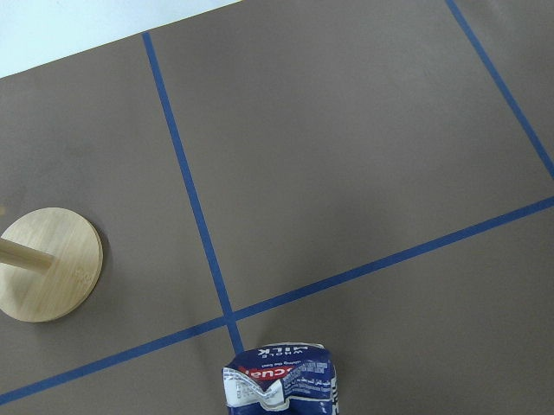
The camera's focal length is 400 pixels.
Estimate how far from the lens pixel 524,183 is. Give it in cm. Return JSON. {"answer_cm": 45.5}
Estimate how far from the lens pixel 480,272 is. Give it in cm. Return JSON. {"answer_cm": 42.9}
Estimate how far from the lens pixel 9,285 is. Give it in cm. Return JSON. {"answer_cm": 43.6}
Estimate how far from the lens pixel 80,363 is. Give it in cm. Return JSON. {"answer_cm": 42.2}
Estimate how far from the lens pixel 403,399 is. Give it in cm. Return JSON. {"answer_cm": 39.7}
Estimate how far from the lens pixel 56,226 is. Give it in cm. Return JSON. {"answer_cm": 45.5}
